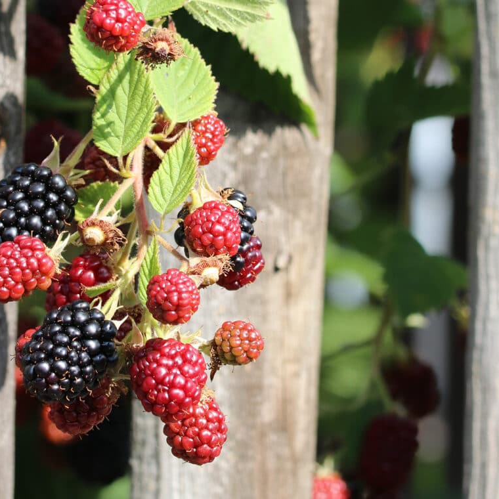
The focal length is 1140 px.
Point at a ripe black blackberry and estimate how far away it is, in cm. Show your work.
Position in the image: (69, 354)
Endpoints: (35, 396), (101, 312)
Span in the image = √((101 − 35)² + (396 − 312)²) = 107 px
Actual span ≈ 2.2 cm
Depth = focal length × actual span / span in the image = 1140 × 2.2 / 107 = 23.4 cm
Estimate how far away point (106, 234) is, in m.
0.240
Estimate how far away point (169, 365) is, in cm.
23.0
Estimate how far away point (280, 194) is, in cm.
34.1
